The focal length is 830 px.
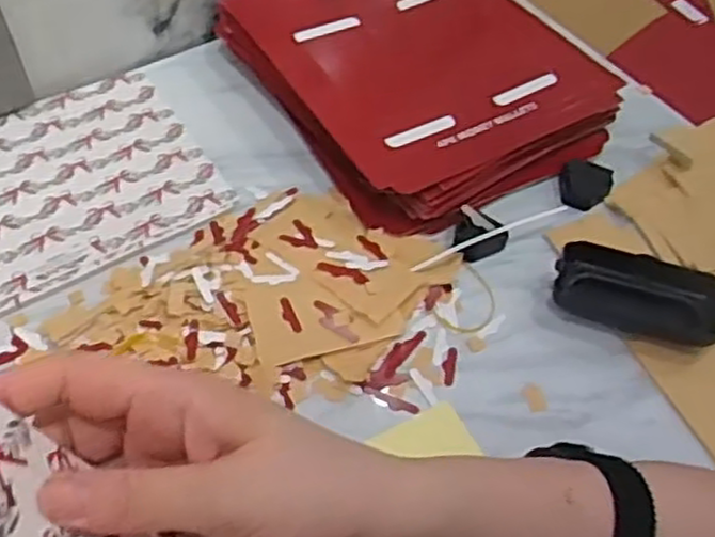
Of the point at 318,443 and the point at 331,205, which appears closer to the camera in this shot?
the point at 318,443

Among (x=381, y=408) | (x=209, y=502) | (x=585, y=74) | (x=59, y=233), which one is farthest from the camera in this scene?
(x=585, y=74)

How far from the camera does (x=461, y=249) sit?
1.911 ft

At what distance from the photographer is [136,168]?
618mm

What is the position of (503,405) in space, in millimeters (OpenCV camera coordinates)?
(90, 84, 503)

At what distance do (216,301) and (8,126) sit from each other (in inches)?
9.43

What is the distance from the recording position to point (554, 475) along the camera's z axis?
0.332 meters

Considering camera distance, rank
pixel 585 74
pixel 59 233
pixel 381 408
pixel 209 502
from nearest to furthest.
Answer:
pixel 209 502 → pixel 381 408 → pixel 59 233 → pixel 585 74

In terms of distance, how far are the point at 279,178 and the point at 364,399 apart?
20.4cm

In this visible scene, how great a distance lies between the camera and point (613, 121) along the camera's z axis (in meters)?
0.659

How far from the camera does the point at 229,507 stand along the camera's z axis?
26.4cm

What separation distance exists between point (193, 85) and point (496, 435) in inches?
14.95

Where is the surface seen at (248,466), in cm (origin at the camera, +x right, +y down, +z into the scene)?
(-3.6, 6.4, 26.9)

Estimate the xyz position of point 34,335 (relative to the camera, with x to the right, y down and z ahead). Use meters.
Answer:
(-0.204, 0.043, 0.526)

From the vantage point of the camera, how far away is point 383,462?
29.5 cm

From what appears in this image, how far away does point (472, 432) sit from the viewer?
49.4 cm

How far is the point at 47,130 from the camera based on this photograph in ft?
2.094

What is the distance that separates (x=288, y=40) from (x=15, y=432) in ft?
1.500

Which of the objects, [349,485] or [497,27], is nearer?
[349,485]

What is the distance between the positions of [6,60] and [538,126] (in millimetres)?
398

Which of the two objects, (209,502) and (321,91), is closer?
(209,502)

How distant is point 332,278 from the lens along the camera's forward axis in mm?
548

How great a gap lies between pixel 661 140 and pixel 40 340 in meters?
0.475
